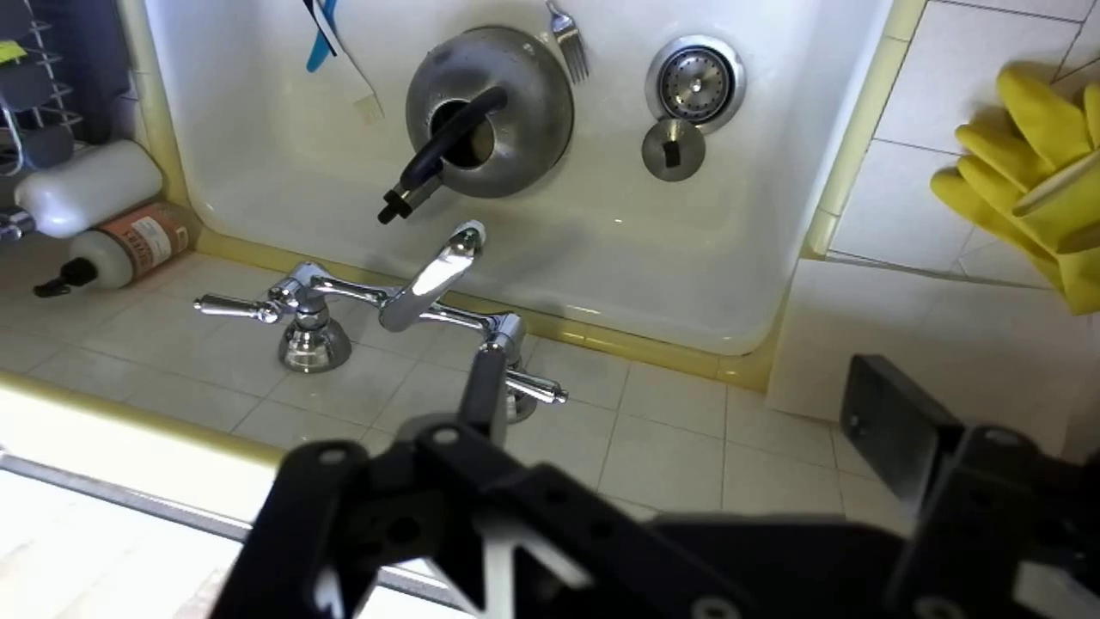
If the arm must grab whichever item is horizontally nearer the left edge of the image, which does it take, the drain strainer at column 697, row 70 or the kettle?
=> The kettle
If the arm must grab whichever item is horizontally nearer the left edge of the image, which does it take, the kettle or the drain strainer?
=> The kettle
